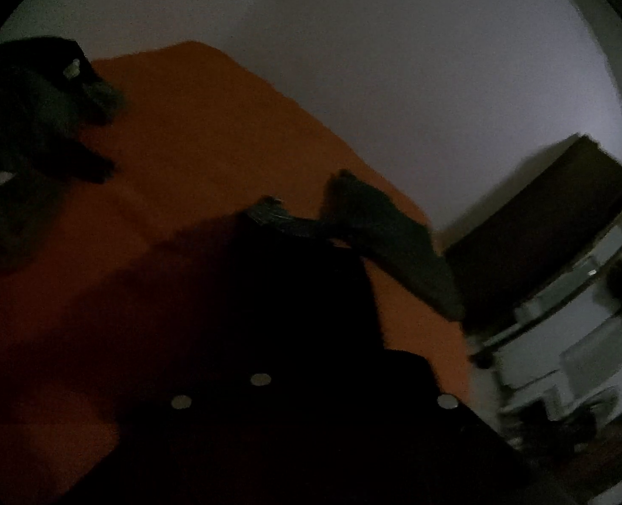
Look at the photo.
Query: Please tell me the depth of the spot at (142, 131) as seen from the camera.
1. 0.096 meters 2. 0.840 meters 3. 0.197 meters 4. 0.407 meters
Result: 4
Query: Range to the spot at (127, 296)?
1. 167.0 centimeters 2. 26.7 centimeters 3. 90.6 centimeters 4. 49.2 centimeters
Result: 2
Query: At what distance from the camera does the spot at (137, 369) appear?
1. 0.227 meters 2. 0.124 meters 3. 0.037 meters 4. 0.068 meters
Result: 1
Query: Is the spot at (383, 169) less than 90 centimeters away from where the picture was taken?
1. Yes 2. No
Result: 2
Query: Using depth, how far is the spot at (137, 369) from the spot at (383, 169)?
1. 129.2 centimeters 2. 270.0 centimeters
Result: 1
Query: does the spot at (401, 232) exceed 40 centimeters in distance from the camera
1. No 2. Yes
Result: 2
